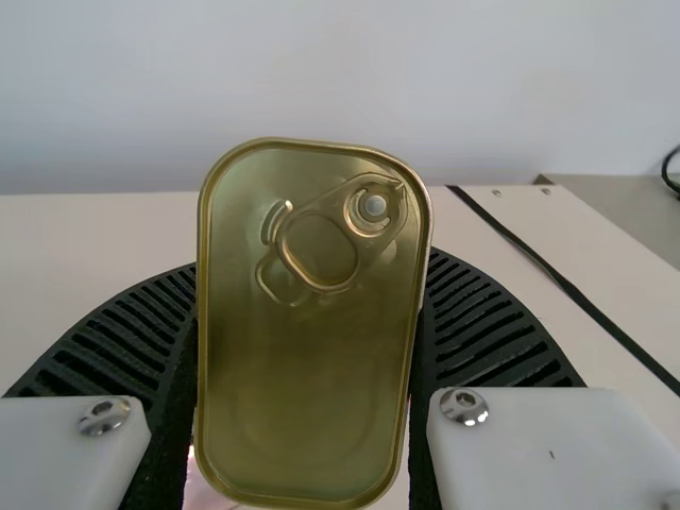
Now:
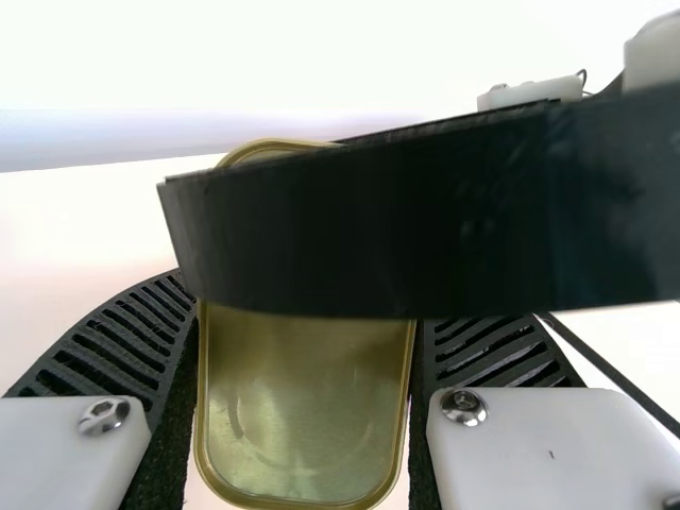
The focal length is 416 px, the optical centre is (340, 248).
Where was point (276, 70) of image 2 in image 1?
[394, 102]
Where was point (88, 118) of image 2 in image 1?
[192, 139]
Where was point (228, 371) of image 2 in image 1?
moved
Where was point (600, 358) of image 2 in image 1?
out of view
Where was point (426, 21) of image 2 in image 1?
[560, 58]
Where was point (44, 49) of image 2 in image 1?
[161, 61]
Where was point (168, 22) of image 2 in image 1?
[292, 40]
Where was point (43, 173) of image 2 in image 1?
[138, 197]
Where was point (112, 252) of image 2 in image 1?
hidden
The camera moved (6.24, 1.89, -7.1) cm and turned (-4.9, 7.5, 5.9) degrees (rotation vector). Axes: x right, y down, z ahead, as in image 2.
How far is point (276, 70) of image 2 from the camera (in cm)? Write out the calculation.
Same point in image 1: (394, 102)
Lens distortion: small
With the camera's turn undone = (394, 102) rotated by (4.9, -7.5, -5.9) degrees = (323, 60)
Disparity in x = 323 - 276 = 47 px
Pixels from centre = 323 - 340 = -17 px
Depth = (focal length × move right - pixels from centre × move ahead) / disparity = (416 × 6.24 - (-17) × (-7.1)) / 47 = (2595.84 - 120.7) / 47 = 2475.14 / 47 = 52.7 cm
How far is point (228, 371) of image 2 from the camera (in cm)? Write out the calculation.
Same point in image 1: it moved, so can't triangulate
Depth ≈ 10.5 cm
